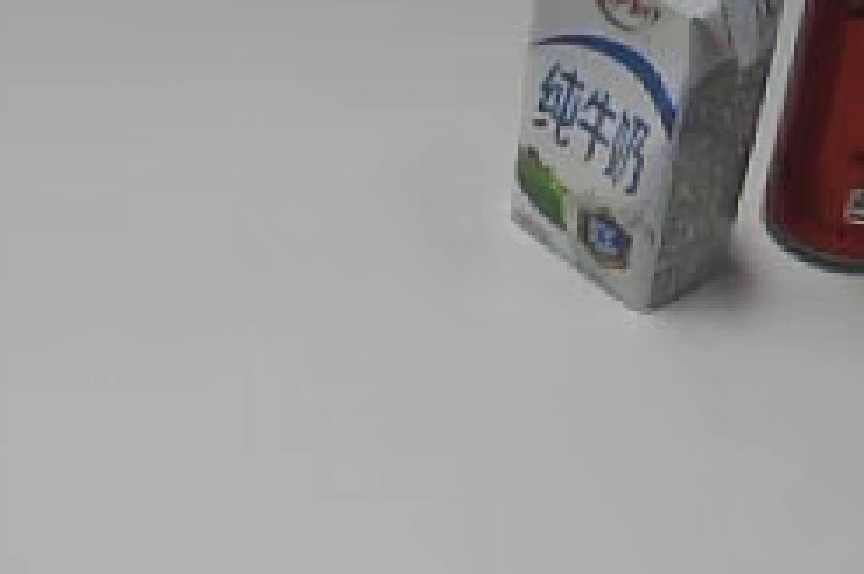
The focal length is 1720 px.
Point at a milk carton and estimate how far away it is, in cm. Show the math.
Position in the image: (641, 92)
Edges: (524, 73), (758, 120)
Size in the image = √((758 − 524)² + (120 − 73)²) = 239 px
Actual size ≈ 6.8 cm
Distance from the camera = focal length × actual size ÷ size in the image = 1720 × 6.8 ÷ 239 = 48.9 cm
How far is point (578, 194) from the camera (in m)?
0.51
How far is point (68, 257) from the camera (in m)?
0.52
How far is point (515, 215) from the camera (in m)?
0.54
